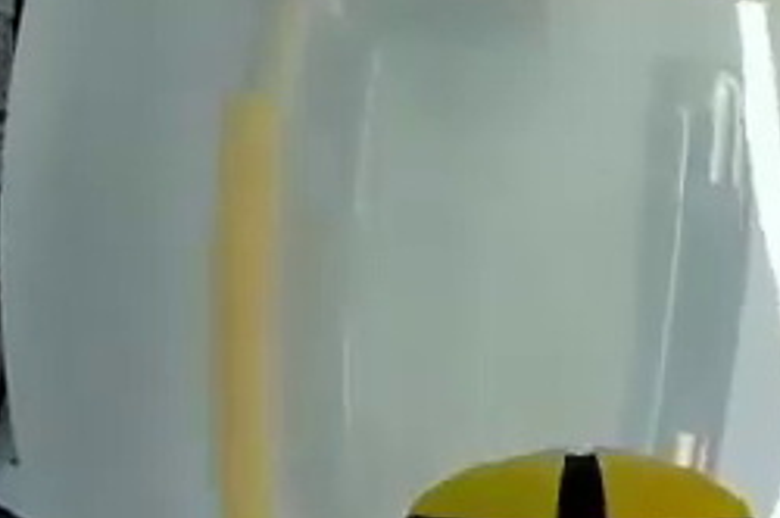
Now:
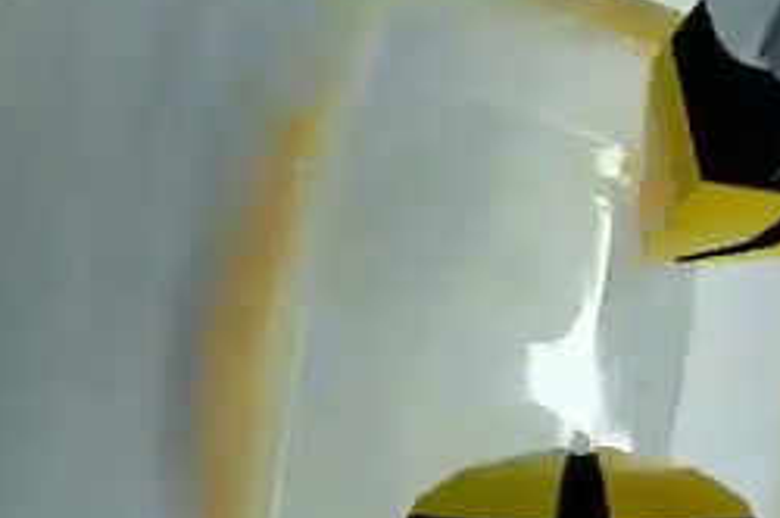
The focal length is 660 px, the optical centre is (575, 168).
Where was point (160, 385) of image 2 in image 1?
[210, 353]
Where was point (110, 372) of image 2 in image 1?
[165, 346]
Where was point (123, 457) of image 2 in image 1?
[186, 422]
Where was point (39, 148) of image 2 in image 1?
[71, 149]
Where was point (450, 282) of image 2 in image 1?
[476, 222]
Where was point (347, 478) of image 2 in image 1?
[392, 426]
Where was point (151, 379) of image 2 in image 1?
[201, 348]
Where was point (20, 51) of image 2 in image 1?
[41, 61]
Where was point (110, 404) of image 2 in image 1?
[169, 375]
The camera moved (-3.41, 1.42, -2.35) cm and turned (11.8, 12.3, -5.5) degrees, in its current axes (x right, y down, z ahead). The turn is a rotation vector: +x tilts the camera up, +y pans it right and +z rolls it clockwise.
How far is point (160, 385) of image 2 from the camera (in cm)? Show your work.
Match in image 1: (210, 353)
Lens distortion: too large to triangulate
Depth ≈ 16.2 cm
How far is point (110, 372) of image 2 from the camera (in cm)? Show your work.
Match in image 1: (165, 346)
Lens distortion: too large to triangulate
Depth ≈ 15.7 cm
